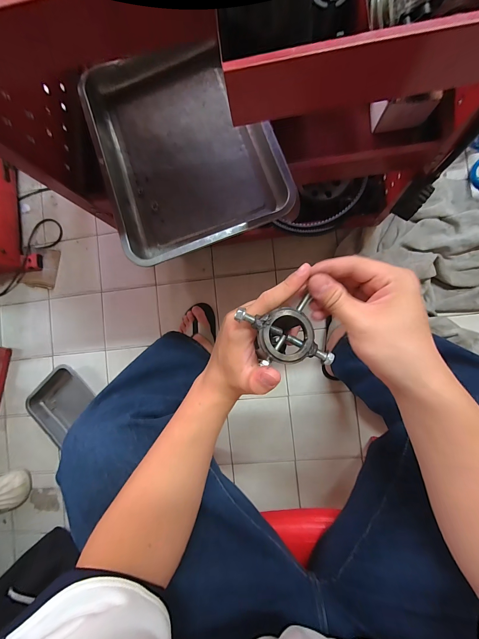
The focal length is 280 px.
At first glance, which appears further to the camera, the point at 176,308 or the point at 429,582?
the point at 176,308

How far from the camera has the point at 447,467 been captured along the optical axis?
252 millimetres

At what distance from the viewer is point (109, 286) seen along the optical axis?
3.096ft

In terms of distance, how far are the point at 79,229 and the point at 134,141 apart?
554mm

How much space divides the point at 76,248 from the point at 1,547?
102.6 cm

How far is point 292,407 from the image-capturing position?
2.802ft

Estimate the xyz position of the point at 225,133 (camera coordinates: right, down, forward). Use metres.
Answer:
(-0.024, -0.332, 0.494)

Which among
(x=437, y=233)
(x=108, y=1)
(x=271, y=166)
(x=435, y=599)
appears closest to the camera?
(x=435, y=599)

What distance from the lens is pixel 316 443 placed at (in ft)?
2.748

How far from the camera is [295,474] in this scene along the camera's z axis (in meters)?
0.846

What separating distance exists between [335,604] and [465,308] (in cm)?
77.3

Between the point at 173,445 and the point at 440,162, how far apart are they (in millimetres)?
607

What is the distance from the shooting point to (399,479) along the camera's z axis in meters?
0.361

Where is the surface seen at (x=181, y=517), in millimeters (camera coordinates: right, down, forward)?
(-61, 208, 291)

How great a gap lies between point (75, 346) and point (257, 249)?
69.9 centimetres

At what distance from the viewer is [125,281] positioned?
0.932 m

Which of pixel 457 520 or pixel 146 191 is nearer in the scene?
pixel 457 520

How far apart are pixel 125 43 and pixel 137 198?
36.6cm

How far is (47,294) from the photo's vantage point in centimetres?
94.8

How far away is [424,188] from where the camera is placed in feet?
1.639

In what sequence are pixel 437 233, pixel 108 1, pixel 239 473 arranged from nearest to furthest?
pixel 108 1
pixel 437 233
pixel 239 473

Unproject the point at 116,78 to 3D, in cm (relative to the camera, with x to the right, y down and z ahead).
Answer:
(-22.2, -43.4, 49.9)

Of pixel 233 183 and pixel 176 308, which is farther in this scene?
pixel 176 308
